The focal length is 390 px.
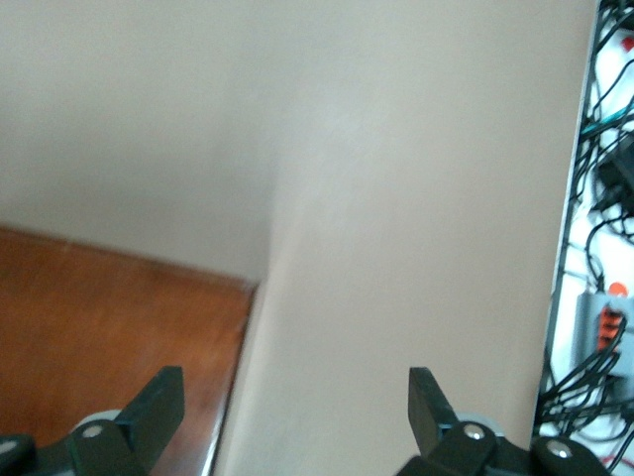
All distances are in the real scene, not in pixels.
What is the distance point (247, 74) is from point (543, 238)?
42.7 cm

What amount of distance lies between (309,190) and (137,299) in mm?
271

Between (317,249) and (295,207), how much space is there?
0.06 metres

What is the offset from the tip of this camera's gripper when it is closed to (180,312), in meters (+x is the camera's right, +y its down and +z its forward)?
(-0.073, -0.020, 0.064)

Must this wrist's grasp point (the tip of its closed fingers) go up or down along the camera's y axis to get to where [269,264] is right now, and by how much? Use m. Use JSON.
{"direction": "up", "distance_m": 0.037}

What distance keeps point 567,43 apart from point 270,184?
45.5 centimetres

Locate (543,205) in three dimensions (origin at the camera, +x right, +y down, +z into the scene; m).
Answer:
(0.291, -0.048, 0.497)

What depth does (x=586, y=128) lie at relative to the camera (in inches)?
20.73

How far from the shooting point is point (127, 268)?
0.747ft

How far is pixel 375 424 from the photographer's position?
1.451 feet

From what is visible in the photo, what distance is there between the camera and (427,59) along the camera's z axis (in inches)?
19.53

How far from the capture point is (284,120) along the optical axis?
466mm

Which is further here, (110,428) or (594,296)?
(594,296)

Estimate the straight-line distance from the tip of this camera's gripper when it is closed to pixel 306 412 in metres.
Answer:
0.30

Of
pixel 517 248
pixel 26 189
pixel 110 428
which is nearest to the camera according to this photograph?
pixel 110 428

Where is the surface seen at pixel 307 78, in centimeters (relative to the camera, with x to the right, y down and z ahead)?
(-1.6, -20.3, 47.5)

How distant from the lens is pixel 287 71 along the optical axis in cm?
47.2

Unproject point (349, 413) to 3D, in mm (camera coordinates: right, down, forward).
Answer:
(33, 196, 440)

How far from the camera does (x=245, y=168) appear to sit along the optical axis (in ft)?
1.49

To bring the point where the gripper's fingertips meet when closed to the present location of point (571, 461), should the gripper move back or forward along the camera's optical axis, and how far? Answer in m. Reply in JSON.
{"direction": "back", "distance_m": 0.073}

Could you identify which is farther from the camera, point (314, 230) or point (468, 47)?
point (468, 47)

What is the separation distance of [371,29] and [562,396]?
1.709 feet

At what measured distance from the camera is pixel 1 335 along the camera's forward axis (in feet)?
0.71

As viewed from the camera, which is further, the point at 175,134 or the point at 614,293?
the point at 614,293

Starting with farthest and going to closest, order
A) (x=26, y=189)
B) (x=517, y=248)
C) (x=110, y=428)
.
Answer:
1. (x=517, y=248)
2. (x=26, y=189)
3. (x=110, y=428)

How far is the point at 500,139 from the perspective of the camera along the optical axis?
49.8cm

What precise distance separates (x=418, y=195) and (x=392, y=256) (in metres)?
0.08
